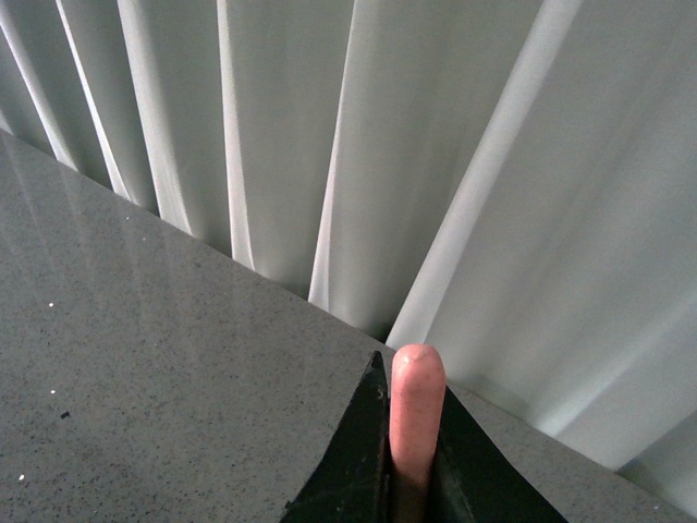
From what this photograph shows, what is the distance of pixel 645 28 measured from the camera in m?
0.261

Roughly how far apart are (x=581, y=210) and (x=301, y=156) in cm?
28.5

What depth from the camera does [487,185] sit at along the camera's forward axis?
1.125ft

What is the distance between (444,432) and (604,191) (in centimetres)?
33.8

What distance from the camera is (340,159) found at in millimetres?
410

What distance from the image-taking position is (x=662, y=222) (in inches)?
13.31

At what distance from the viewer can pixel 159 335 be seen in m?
0.514

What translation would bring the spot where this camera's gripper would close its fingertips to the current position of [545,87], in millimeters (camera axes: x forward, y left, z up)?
(186, -123, 142)

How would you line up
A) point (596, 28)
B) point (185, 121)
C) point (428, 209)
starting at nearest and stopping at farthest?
point (596, 28)
point (428, 209)
point (185, 121)

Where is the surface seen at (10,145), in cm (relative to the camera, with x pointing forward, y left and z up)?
(77.0, 60.8, 21.8)

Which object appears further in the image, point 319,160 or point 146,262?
point 146,262

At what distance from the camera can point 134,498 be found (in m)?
0.381

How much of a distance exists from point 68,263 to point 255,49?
1.291 feet

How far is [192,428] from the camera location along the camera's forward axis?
1.429 ft

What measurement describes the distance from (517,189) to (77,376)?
0.474 m

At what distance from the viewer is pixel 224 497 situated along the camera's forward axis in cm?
39.2

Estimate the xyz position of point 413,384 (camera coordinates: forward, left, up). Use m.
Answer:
(0.070, -0.010, -0.019)

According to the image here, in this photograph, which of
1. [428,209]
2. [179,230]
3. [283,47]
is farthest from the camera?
[179,230]

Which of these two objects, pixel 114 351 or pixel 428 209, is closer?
pixel 428 209

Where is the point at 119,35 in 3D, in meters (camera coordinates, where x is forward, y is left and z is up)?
(0.533, 0.285, 0.287)

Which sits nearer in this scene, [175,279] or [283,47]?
[283,47]

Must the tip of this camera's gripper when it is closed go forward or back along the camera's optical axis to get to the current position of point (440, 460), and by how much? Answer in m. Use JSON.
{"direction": "back", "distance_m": 0.033}

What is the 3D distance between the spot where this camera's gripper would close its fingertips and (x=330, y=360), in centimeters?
43.1

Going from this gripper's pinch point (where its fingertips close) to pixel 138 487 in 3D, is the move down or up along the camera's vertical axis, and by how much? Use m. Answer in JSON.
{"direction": "down", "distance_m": 0.177}

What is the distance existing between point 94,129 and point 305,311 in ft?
1.500

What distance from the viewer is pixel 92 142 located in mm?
706

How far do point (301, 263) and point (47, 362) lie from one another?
30.7 centimetres
